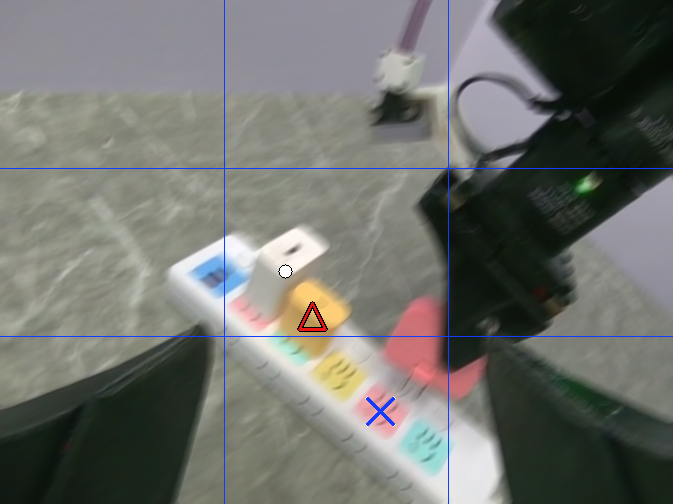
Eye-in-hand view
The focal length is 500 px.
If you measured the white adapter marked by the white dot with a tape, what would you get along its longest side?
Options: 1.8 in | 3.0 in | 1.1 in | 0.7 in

3.0 in

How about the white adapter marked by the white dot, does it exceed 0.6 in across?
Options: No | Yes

Yes

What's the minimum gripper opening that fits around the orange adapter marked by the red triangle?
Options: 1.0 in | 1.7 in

1.7 in

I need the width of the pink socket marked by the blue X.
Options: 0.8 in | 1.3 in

1.3 in

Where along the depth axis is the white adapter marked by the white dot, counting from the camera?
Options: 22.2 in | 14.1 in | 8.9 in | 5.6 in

14.1 in

